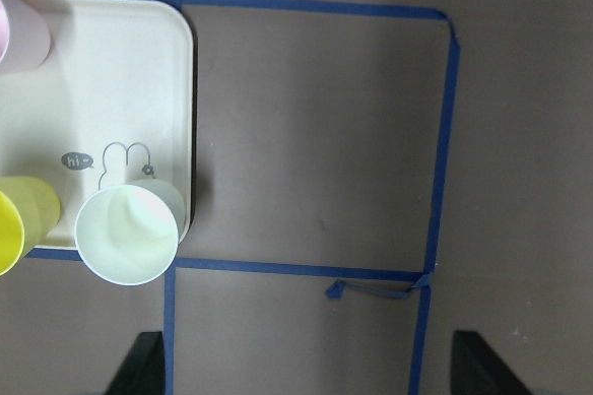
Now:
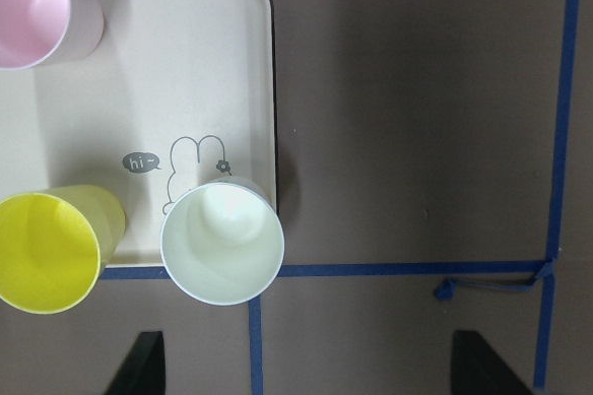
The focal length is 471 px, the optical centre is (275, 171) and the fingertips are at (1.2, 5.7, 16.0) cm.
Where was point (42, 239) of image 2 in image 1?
out of view
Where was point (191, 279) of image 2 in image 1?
[103, 263]
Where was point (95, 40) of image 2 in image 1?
[43, 55]
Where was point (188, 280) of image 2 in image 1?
[99, 264]
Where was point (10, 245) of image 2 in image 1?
out of view
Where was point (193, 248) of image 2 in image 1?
[112, 237]
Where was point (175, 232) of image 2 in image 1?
[91, 223]
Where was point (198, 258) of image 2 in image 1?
[116, 246]
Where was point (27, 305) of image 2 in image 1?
out of view
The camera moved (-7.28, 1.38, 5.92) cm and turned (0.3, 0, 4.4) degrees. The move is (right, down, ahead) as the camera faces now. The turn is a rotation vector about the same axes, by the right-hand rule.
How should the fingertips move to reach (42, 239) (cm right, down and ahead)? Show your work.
In image 1: out of view, so can't triangulate
Depth ≈ 33.2 cm
Right of the camera = (x - centre x) × depth / focal length = (42 - 275) × 33.2 / 471 = -16.4 cm
Down from the camera = (y - centre y) × depth / focal length = (239 - 171) × 33.2 / 471 = 4.8 cm
Offset = (right, down, depth) - fingertips = (-16.4, 4.8, 33.2) - (1.2, 5.7, 16.0) = (-17.6, -0.9, 17.2) cm
Is that point where the fingertips would close? no
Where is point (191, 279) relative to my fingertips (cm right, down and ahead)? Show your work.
In image 1: (103, 263)
Lens distortion: small
Without the rotation = (103, 263) rotated by (-0.3, 0, -4.4) degrees = (110, 279)
Disparity in x = 110 - 191 = -81 px
Pixels from centre = 110 - 275 = -165 px
Depth = (focal length × move right - pixels from centre × move ahead) / disparity = (471 × (-7.28) - (-165) × 5.92) / (-81) = (-3428.88 - (-976.8)) / (-81) = -2452.08 / (-81) = 30.3 cm
Right of the camera = (x - centre x) × depth / focal length = (191 - 275) × 30.3 / 471 = -5.4 cm
Down from the camera = (y - centre y) × depth / focal length = (279 - 171) × 30.3 / 471 = 6.9 cm
Offset = (right, down, depth) - fingertips = (-5.4, 6.9, 30.3) - (1.2, 5.7, 16.0) = (-6.6, 1.2, 14.3) cm
Is that point where the fingertips would close? no
